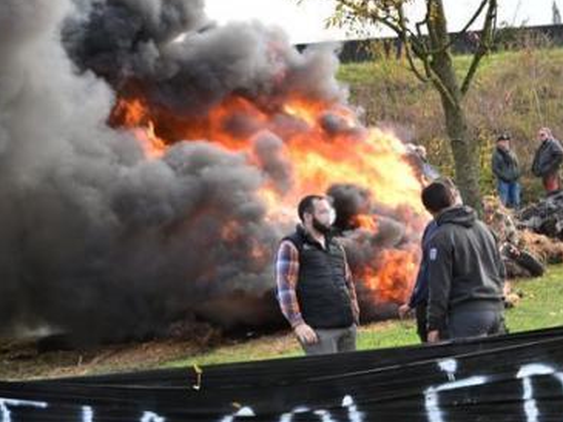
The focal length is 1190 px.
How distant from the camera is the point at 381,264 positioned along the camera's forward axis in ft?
56.9

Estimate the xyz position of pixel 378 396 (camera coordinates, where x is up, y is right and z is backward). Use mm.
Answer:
(-793, 415, -5068)

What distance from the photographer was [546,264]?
64.8 feet

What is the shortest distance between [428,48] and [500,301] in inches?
177

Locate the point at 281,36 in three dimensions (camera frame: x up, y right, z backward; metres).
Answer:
(2.93, 0.00, -19.94)

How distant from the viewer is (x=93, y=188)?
17729mm

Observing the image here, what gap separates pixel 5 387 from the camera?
19.4 feet

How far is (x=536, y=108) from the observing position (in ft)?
109

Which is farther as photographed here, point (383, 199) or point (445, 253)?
point (383, 199)

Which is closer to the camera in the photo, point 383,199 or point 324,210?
point 324,210

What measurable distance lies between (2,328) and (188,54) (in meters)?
5.38

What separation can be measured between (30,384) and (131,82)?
13535mm

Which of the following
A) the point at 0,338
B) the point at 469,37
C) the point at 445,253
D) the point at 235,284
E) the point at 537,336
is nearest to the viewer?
the point at 537,336

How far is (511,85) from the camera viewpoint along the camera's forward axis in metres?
34.5

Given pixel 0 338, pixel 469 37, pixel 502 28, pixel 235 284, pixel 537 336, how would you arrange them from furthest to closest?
pixel 469 37 → pixel 0 338 → pixel 235 284 → pixel 502 28 → pixel 537 336

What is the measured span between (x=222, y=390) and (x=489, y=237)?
3.02 metres

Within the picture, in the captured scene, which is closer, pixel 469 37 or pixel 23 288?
pixel 23 288

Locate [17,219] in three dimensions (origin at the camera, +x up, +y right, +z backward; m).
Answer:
(-0.13, -4.03, -18.28)

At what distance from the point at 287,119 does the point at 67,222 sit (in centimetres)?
398

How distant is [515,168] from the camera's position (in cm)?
2448

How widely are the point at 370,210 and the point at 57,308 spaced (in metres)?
4.99

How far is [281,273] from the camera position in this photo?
28.4ft

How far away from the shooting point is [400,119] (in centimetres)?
3314
